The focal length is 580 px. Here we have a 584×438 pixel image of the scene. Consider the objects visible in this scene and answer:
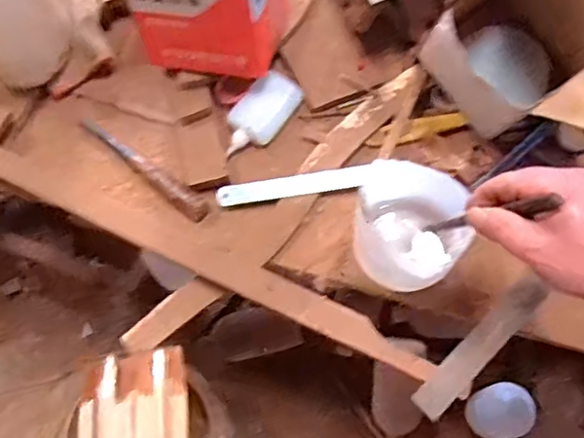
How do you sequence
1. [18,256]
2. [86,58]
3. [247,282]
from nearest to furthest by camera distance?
1. [247,282]
2. [86,58]
3. [18,256]

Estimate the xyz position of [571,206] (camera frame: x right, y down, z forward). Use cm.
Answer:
(16.7, -0.7, 34.6)

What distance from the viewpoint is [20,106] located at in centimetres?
59.6

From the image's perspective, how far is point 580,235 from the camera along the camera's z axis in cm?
33.9

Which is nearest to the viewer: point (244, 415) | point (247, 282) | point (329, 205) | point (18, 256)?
point (247, 282)

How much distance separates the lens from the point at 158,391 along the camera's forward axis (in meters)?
0.327

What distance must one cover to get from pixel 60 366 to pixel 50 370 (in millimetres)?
22

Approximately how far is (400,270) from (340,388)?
704mm

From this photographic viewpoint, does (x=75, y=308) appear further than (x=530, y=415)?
Yes

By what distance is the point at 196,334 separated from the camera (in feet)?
3.877

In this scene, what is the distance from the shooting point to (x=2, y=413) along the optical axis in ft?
4.131

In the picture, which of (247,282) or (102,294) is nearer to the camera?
(247,282)

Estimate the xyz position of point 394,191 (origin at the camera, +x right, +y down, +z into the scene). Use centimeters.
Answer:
(9.3, -2.5, 52.6)

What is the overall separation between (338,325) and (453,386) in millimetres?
106

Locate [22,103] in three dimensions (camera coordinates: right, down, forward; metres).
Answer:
(-0.278, -0.119, 0.599)

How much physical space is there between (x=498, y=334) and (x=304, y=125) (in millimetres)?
273

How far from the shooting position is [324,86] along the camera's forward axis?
0.603 meters

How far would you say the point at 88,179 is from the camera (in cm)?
58.2

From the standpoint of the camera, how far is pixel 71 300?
1.260 metres

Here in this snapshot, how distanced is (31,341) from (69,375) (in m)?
0.108

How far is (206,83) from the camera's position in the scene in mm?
588

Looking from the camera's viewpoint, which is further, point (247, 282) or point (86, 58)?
point (86, 58)

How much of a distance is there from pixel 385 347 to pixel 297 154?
8.45 inches
